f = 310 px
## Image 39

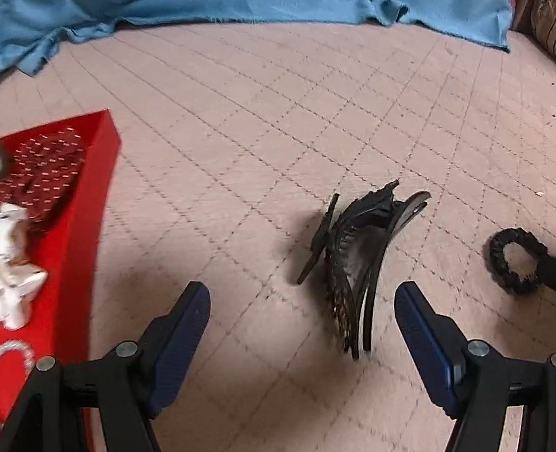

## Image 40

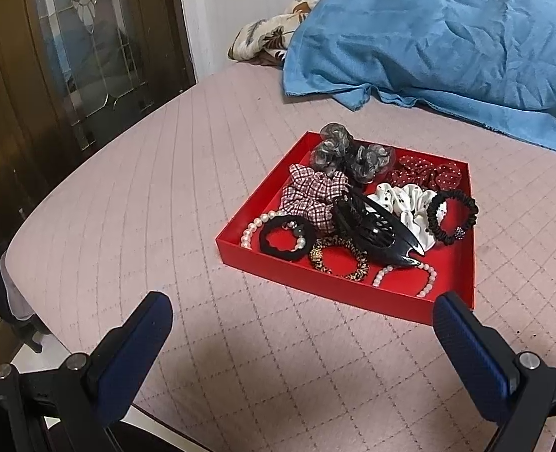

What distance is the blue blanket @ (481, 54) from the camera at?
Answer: It's 44.1cm away.
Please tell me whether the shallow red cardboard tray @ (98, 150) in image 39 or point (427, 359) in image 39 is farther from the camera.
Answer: The shallow red cardboard tray @ (98, 150) in image 39, by depth.
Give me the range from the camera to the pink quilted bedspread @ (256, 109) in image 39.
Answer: Maybe 24.1cm.
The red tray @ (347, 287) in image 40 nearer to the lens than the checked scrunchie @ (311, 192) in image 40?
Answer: yes
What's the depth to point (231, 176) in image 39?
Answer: Estimated at 20.7cm.
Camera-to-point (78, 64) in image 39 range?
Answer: 30.2cm.
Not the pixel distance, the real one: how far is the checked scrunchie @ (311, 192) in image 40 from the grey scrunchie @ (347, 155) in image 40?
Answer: Straight line: 7.4cm.
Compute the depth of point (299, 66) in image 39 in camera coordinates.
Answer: Roughly 27.5cm from the viewpoint.
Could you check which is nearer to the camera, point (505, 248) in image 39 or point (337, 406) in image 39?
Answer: Point (337, 406) in image 39 sits closer.
